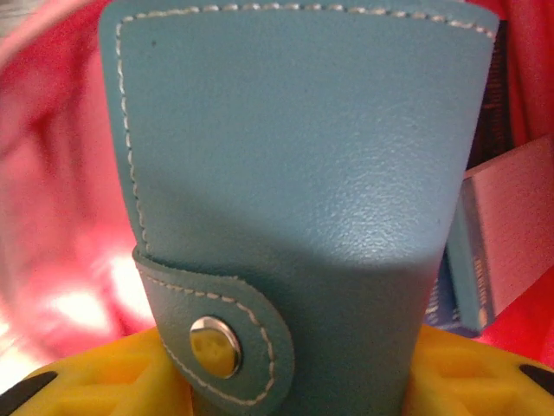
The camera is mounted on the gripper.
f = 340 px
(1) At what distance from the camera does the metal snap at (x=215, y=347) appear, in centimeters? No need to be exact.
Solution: About 6 centimeters.
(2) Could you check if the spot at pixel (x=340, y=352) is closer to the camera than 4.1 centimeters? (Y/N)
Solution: N.
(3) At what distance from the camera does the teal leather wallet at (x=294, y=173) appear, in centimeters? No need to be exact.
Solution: About 5 centimeters.
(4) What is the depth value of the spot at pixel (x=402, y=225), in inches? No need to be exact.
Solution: About 2 inches.
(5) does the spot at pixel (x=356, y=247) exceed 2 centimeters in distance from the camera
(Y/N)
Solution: Y.
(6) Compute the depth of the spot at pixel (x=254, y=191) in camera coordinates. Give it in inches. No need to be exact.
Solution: About 2 inches.
